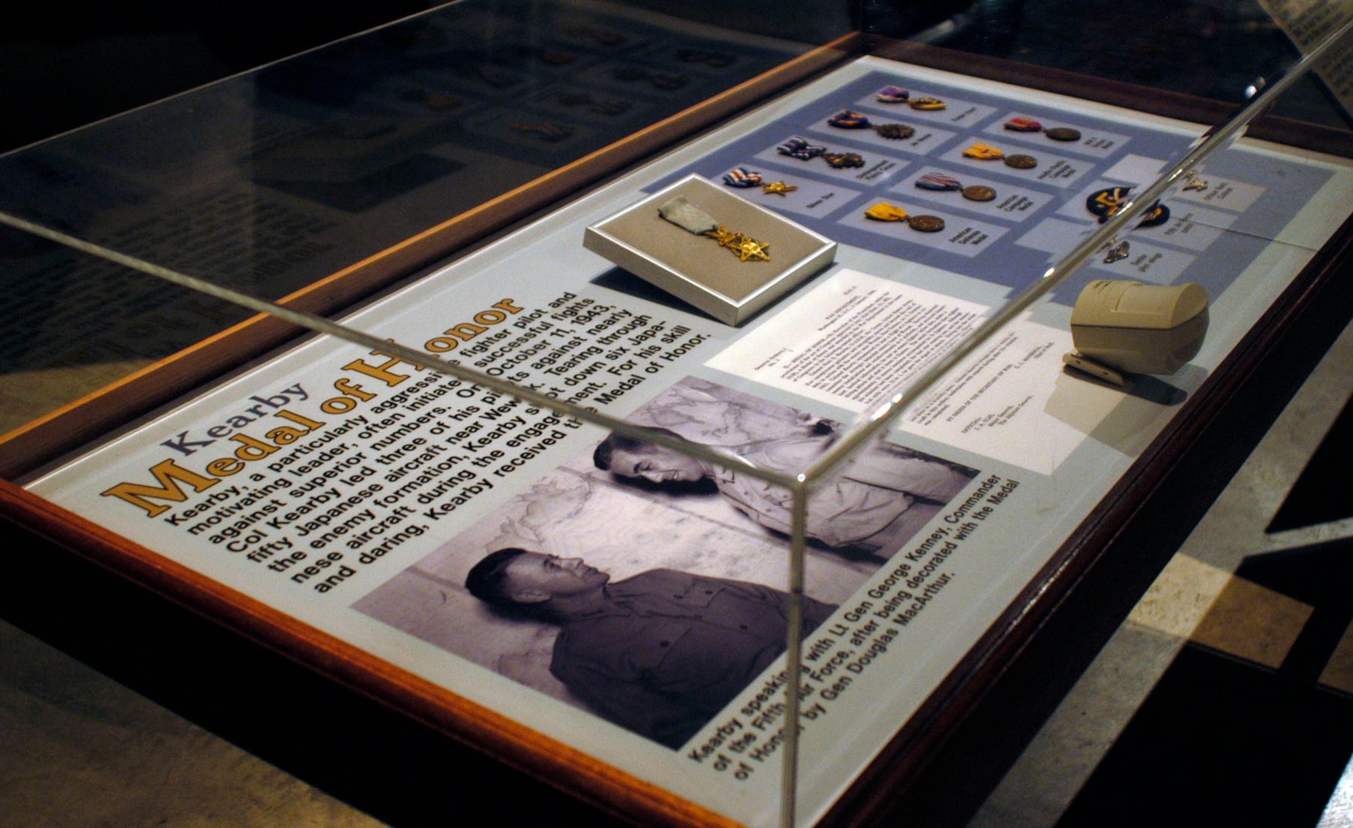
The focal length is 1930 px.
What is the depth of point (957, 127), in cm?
179.5
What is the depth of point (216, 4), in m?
1.99
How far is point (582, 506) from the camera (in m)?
1.21
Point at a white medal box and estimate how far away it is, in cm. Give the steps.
Location: (705, 256)
Endpoints: (586, 231), (824, 267)
Size in the image = √((824 - 586)² + (267 - 231)²) = 241 px
Physical size ≈ 19.1 cm
Depth = focal length · physical size / size in the image = 1930 · 19.1 / 241 = 153.0 cm
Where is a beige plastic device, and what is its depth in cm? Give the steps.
Location: (1135, 328)
Endpoints: (1071, 338), (1205, 317)
Size in the image = √((1205 - 1071)² + (338 - 317)²) = 136 px
Physical size ≈ 9.4 cm
Depth = focal length · physical size / size in the image = 1930 · 9.4 / 136 = 133.4 cm
